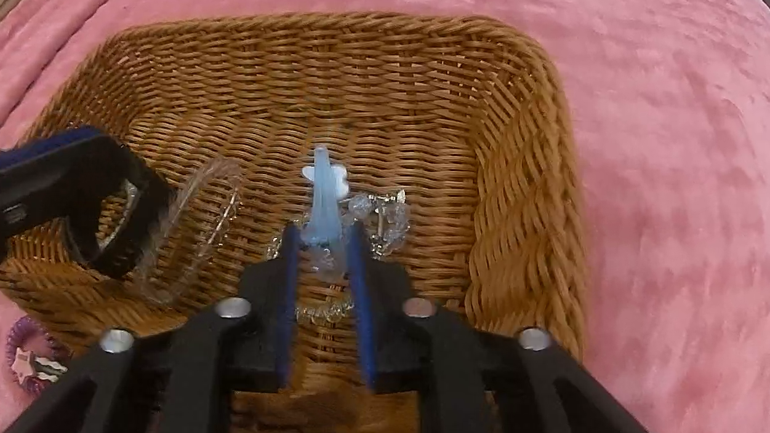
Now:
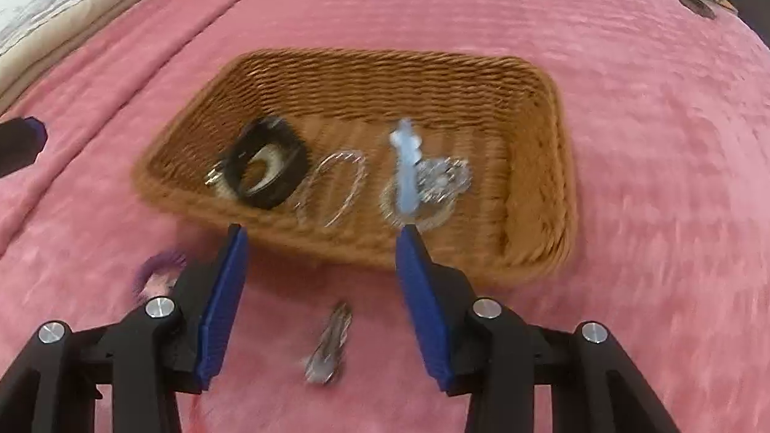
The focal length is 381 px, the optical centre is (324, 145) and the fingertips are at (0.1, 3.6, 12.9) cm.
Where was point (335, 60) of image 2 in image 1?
[218, 34]
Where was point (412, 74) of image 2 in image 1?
[324, 48]
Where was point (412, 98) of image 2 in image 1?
[325, 84]
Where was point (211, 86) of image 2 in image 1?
[70, 82]
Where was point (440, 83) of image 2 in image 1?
[366, 60]
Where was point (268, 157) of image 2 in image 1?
[126, 188]
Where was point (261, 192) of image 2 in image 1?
[110, 250]
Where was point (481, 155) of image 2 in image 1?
[431, 172]
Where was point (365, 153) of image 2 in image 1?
[259, 168]
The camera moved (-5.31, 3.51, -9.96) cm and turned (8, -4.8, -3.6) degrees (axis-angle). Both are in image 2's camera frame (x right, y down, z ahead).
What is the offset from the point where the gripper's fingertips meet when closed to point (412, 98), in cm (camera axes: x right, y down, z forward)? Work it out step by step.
Match in image 1: (325, 84)
Lens distortion: small
With the camera's turn undone = (325, 84) rotated by (-8, 4.8, 3.6) degrees = (359, 139)
Disparity in x = 359 - 412 = -53 px
Pixels from centre = 359 - 324 = 35 px
Depth = (focal length · move right - pixels from centre · move ahead) / disparity = (381 · (-5.31) - 35 · (-9.96)) / (-53) = (-2023.11 - (-348.6)) / (-53) = -1674.51 / (-53) = 31.6 cm
Right of the camera = (x - centre x) · depth / focal length = (412 - 324) · 31.6 / 381 = 7.3 cm
Down from the camera = (y - centre y) · depth / focal length = (98 - 145) · 31.6 / 381 = -3.9 cm
Offset = (right, down, depth) - fingertips = (7.3, -3.9, 31.6) - (0.1, 3.6, 12.9) = (7.2, -7.5, 18.7) cm
If I closed now, would that point be between the fingertips? no
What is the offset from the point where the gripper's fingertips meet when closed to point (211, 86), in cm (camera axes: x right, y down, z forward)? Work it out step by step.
Match in image 1: (70, 82)
Lens distortion: too large to triangulate
Depth ≈ 32.6 cm
Right of the camera ≈ -10.1 cm
Down from the camera ≈ -5.2 cm
Offset = (right, down, depth) - fingertips = (-10.1, -5.2, 32.6) - (0.1, 3.6, 12.9) = (-10.2, -8.8, 19.7) cm
If I closed now, would that point be between the fingertips? no
